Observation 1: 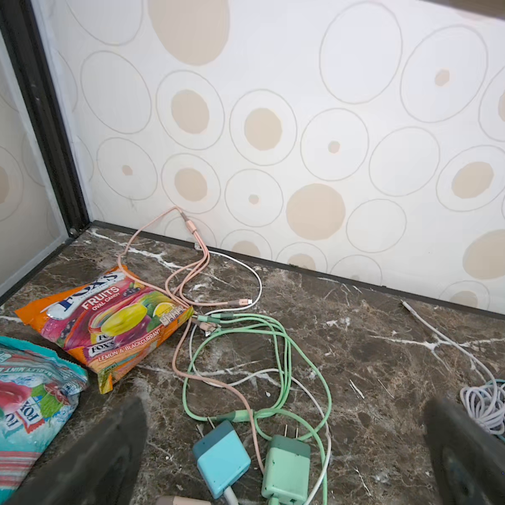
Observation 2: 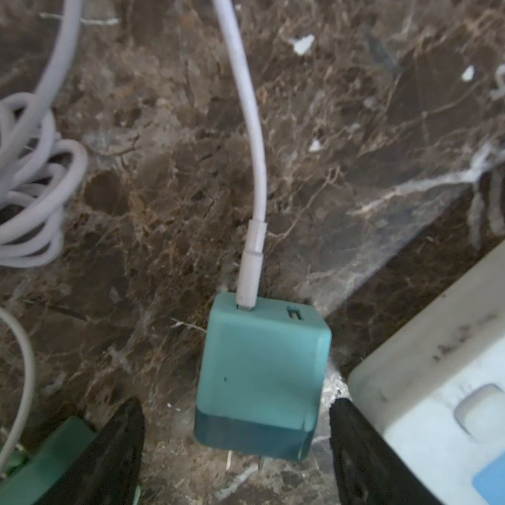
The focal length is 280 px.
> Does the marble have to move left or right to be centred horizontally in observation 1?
left
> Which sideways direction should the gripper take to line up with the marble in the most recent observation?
right
